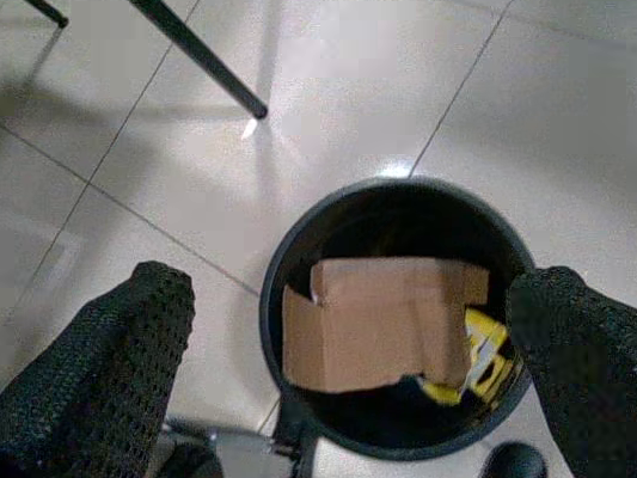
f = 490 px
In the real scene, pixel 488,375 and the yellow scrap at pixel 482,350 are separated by 2.7 centimeters, point to point.
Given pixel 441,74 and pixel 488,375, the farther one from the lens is pixel 441,74.
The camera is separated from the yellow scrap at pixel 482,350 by 51.0 centimeters.
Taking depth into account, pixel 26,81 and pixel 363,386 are 102.2 centimeters apart.
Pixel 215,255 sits 80.0 centimeters from the camera.
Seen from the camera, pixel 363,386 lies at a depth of 47.9 centimeters.
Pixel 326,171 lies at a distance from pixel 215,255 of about 23.0 centimeters.
